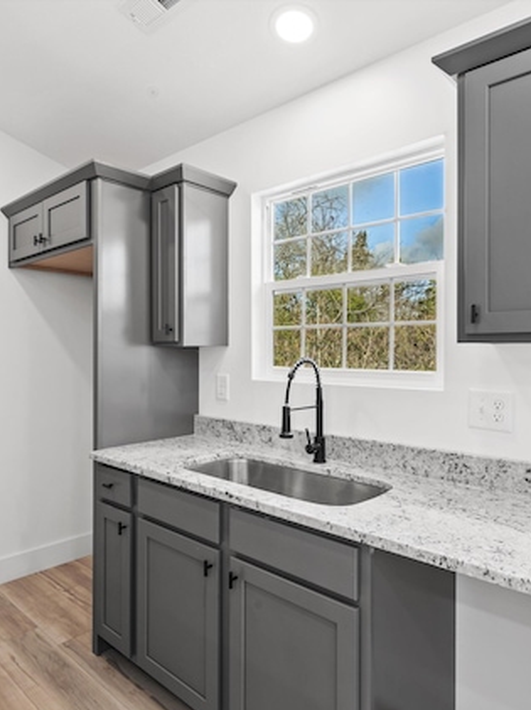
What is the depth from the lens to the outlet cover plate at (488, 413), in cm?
168.8
